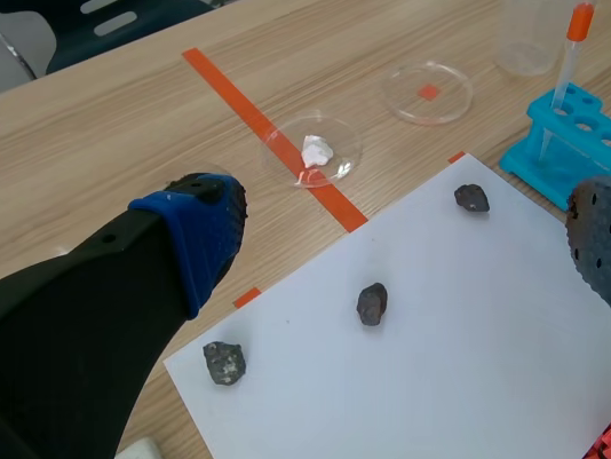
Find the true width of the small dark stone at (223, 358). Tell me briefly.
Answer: Close to 21 mm.
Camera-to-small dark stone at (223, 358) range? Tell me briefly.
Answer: Depth: 279 mm.
